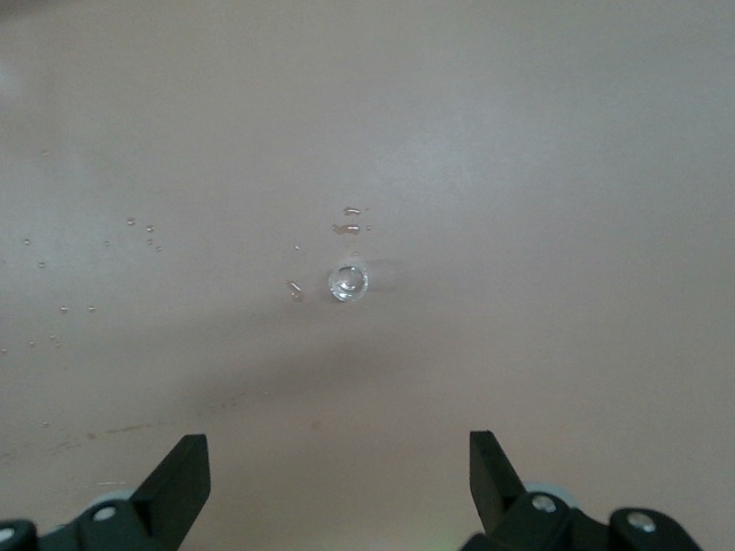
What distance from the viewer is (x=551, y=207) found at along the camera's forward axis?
0.62 meters

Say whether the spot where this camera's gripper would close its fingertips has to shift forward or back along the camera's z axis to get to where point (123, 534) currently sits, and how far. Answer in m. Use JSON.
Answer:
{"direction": "back", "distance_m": 0.067}

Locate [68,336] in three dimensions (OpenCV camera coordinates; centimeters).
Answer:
(-45.3, 8.9, 66.1)

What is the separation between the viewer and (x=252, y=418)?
67.1 cm

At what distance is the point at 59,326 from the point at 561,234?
0.75m

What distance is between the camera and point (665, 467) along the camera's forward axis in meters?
0.67

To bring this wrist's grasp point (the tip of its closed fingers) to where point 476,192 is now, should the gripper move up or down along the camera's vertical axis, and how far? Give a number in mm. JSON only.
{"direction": "up", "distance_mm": 179}

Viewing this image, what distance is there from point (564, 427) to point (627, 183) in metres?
0.37

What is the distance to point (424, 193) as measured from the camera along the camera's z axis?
2.051 feet

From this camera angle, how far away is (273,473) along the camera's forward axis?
0.68 metres

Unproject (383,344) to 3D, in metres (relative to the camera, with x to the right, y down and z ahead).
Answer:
(0.019, 0.099, 0.654)

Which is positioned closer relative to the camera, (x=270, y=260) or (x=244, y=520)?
(x=270, y=260)

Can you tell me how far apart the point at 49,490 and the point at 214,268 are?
44.7cm

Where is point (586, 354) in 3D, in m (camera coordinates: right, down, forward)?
(0.318, 0.113, 0.651)

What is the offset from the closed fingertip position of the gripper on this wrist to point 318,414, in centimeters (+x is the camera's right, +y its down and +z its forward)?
(-6.7, 14.8, 50.6)

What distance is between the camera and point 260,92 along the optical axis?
61.2 cm

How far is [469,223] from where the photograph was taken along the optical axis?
629 millimetres

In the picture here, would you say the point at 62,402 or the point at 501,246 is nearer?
the point at 501,246

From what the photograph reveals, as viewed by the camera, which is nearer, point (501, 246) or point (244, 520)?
point (501, 246)

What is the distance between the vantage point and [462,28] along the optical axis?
23.44 inches

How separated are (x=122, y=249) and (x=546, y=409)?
66.9 cm

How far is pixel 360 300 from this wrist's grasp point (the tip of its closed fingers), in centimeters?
48.3

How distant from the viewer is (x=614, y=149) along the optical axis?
0.61 m

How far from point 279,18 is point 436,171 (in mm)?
298

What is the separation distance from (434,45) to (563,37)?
0.569ft
